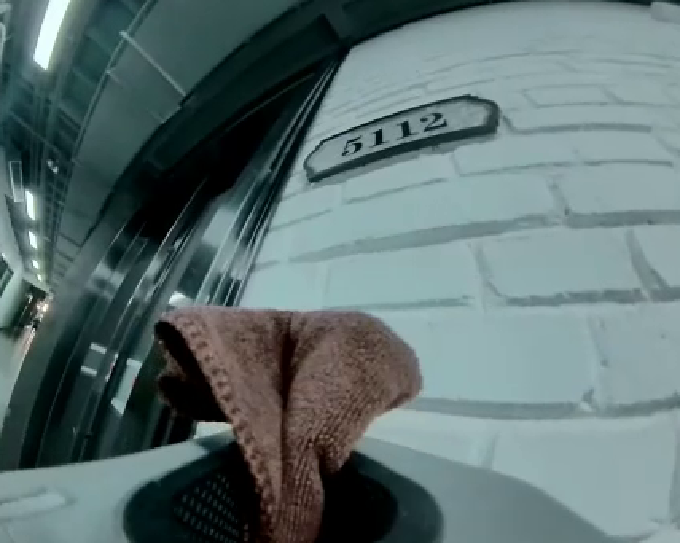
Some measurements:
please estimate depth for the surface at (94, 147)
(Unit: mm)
It's about 1441 millimetres away.
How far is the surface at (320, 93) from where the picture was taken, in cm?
Estimated at 60.7 centimetres.
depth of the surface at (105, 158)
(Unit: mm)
Close to 1565 millimetres.
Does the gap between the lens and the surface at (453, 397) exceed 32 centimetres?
No
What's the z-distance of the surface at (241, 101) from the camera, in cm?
About 159.4 centimetres.
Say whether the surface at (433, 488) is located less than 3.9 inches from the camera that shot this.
Yes
